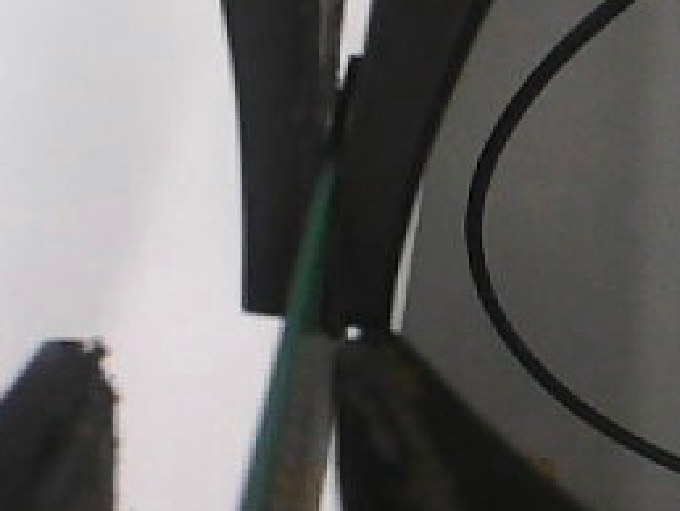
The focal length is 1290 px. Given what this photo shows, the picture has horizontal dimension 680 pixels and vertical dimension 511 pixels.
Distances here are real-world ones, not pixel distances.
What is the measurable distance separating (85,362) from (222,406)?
8.86 inches

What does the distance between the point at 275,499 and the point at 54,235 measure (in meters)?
0.235

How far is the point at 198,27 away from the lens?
395mm

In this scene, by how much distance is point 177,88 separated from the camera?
38.2 cm

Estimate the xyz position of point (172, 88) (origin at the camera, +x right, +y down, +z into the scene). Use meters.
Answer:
(-0.050, -0.050, 0.382)

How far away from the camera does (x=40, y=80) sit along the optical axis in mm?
374

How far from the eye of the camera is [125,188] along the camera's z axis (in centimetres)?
36.2

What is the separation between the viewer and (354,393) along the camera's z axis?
11.2 cm

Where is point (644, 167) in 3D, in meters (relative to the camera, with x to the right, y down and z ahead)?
(0.310, -0.092, 1.361)

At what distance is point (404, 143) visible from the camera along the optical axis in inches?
4.93

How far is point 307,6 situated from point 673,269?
4.014ft

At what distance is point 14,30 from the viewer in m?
0.381

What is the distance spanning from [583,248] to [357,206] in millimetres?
1188

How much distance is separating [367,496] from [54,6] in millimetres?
313

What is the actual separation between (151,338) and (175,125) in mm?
70

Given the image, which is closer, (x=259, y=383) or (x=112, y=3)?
(x=259, y=383)

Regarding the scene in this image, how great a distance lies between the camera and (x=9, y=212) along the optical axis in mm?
350

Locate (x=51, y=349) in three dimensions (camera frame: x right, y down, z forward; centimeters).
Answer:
(-2.6, 0.9, 11.8)

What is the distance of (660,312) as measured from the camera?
1.273 metres
